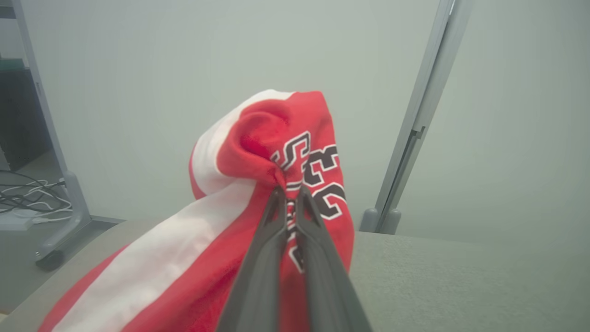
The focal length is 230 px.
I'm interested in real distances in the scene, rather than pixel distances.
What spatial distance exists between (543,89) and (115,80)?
106.3cm

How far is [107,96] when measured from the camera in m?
0.575

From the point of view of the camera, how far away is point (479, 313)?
25.4 cm

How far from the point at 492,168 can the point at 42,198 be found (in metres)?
1.650

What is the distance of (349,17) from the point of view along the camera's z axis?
479 millimetres

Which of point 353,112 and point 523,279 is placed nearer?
point 523,279

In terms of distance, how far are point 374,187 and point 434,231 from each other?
0.273m

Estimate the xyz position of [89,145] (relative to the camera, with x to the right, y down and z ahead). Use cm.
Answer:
(-60.4, -9.1, 64.2)

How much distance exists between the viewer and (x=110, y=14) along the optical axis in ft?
1.612

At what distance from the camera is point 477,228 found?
0.710 m

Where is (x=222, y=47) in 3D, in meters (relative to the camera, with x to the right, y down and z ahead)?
(-0.169, -0.299, 0.516)

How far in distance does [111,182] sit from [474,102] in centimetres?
105.3

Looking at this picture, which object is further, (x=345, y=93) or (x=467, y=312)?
(x=345, y=93)

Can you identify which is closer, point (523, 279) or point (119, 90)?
point (523, 279)

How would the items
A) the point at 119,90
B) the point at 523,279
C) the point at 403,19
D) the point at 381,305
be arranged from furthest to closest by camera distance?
the point at 119,90
the point at 403,19
the point at 523,279
the point at 381,305

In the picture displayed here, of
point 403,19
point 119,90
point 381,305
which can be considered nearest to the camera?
point 381,305

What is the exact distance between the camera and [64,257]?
0.673 meters

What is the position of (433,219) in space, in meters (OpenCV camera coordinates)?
(0.437, 0.136, 0.709)

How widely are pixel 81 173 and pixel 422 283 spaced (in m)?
0.939

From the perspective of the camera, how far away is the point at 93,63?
21.26 inches

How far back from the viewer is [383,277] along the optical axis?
292 millimetres

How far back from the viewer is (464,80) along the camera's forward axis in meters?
0.529

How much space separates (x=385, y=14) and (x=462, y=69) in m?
0.229
